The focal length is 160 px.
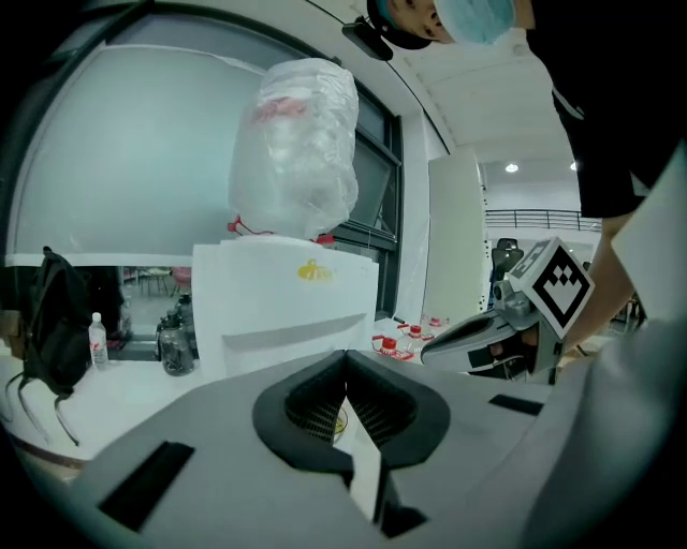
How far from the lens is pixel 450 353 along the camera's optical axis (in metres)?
0.14

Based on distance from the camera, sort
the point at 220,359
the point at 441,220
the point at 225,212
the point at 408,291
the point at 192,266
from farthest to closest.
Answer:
the point at 408,291, the point at 441,220, the point at 225,212, the point at 220,359, the point at 192,266

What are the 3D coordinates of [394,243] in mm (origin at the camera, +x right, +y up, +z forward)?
(484, 275, 1487)

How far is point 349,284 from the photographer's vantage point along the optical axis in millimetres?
280

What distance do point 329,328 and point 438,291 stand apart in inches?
48.70

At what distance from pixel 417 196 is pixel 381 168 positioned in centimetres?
44.9

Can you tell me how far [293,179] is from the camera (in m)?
0.21

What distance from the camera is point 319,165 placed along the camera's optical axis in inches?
8.85

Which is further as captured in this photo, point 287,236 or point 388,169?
point 388,169

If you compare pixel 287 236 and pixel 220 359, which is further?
pixel 287 236

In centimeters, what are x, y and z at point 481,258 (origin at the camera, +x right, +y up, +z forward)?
(102.1, 10.2, 98.5)

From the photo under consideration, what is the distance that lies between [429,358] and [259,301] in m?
0.21

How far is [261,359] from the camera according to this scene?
220 millimetres

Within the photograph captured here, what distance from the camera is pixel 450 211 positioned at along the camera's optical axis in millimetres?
1151

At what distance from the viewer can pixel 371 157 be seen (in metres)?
1.30

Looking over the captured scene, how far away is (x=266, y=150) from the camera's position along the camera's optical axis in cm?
19.8

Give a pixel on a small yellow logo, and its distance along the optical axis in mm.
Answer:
(312, 271), 228 mm

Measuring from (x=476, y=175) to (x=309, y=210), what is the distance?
1492 millimetres
